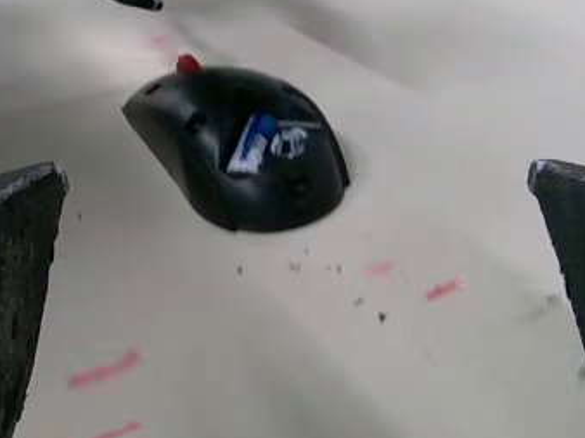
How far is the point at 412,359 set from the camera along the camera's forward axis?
0.193m

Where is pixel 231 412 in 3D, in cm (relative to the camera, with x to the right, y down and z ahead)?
(-1.6, 4.9, 17.8)

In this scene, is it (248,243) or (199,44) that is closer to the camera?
(248,243)

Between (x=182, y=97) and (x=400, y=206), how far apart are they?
9.1 cm

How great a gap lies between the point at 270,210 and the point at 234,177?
1.7 centimetres

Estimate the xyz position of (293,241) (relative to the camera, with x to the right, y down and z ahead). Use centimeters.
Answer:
(0.0, 0.7, 23.4)

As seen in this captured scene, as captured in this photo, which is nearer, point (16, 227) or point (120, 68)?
point (16, 227)

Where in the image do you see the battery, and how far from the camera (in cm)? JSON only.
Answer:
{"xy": [251, 144], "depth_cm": 23.6}

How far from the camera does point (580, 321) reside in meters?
0.097

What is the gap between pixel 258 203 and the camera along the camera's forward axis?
23.2 centimetres

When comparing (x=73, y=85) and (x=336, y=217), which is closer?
(x=336, y=217)

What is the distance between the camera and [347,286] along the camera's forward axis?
21.6 centimetres

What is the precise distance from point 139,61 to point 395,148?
0.490 ft

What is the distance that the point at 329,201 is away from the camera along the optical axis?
0.244 metres

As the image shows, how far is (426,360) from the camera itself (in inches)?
7.56

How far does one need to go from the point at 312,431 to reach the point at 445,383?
3.8cm

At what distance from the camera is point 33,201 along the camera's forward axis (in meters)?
0.089

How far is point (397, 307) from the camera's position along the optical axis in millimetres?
209
